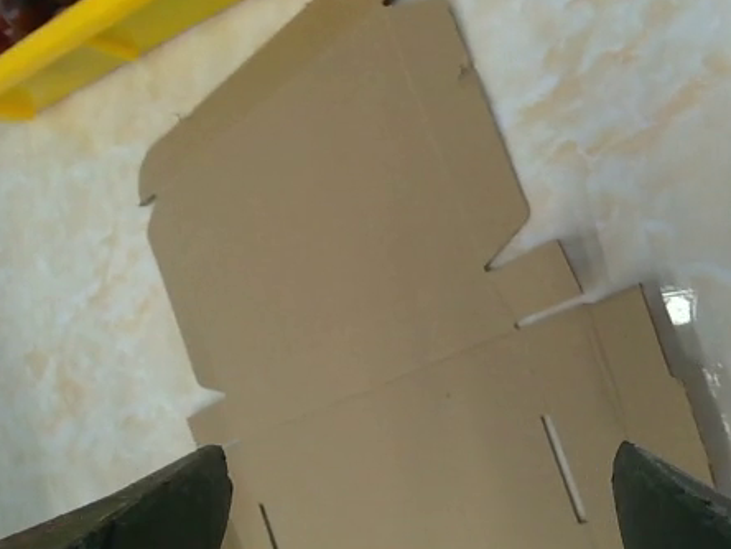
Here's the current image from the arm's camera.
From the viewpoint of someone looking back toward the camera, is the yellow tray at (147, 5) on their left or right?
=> right
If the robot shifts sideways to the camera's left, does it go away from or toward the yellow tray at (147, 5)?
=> toward
